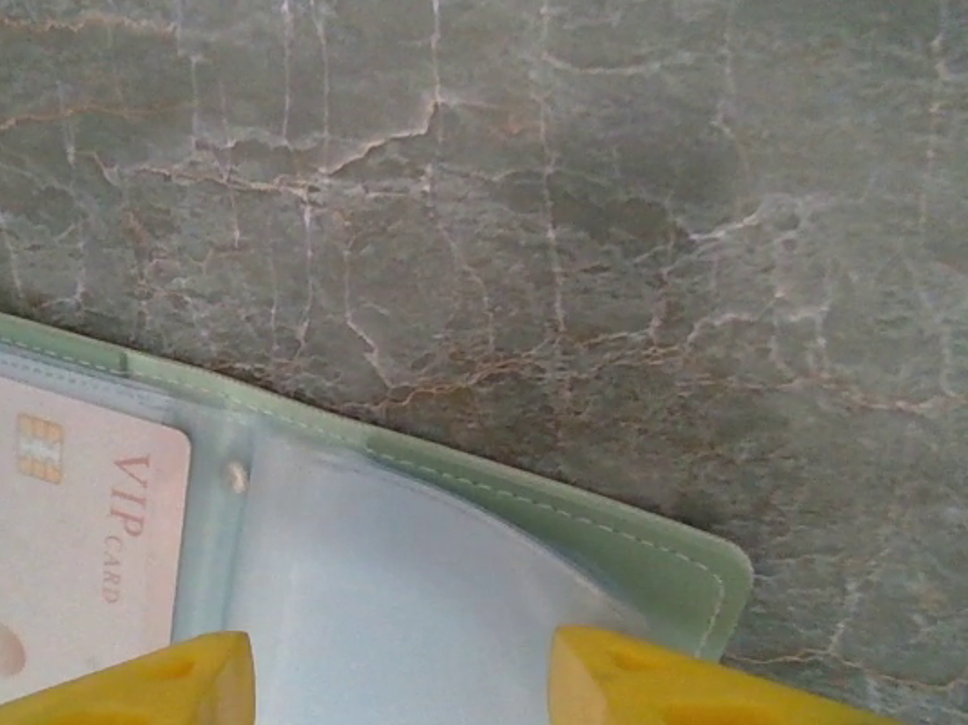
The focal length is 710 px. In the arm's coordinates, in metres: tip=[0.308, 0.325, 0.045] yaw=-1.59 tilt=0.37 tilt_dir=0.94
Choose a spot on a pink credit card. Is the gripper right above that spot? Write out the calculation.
Pink credit card: pixel (35, 553)
Where the gripper would land: (439, 581)
Gap right in the picture ≈ -0.082 m
Gap up in the picture ≈ -0.008 m (as if seen from straight overhead; perspective puts the point's pixel above the landing spot)
Picture right, in the arm's axes = (cos(yaw), sin(yaw)) = (cos(-1.59), sin(-1.59)) = (-0.019, -1.000)
Picture up, in the arm's axes = (-sin(yaw), cos(yaw)) = (1.000, -0.019)
Move = gap right · picture right + gap up · picture up = -0.082 · (-0.019, -1.000) + (-0.008) · (1.000, -0.019) = (-0.006, 0.082) m
Target = tip + move = (0.308, 0.325) + (-0.006, 0.082) = (0.302, 0.407) m
Length of the move = √((-0.006)² + 0.082²) = 0.082 m
Lined up (within 0.02 m)? 0.082 ≥ 0.02, so no
